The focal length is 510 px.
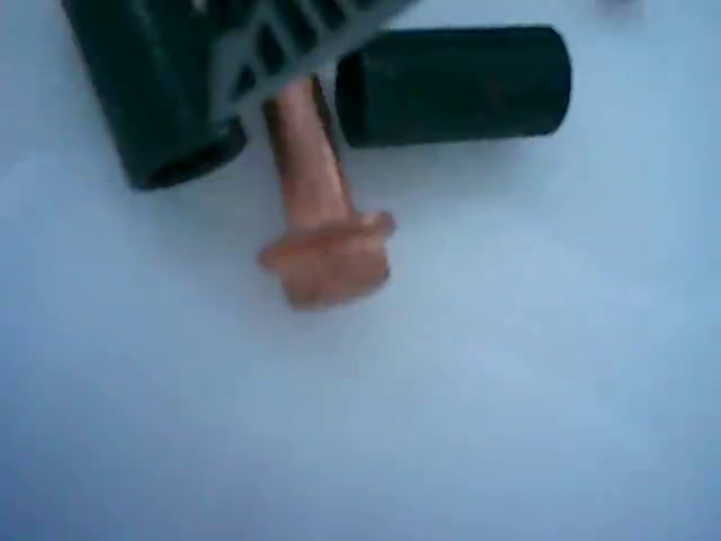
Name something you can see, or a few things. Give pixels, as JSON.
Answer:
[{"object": "sleeves", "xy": [148, 102]}]

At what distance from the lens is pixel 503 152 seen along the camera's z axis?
6.75 inches
